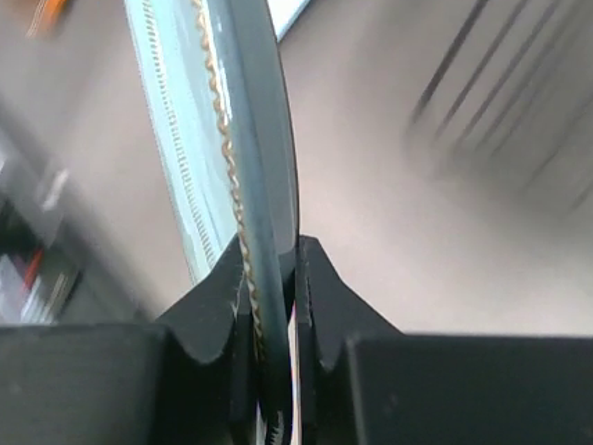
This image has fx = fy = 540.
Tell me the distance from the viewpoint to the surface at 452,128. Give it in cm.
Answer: 39.9cm
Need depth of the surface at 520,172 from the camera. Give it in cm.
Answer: 37.6cm
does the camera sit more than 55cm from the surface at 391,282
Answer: no
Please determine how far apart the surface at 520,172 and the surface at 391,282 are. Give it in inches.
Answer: 5.0in
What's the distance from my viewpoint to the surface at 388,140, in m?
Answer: 0.425m
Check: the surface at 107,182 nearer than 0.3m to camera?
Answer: no
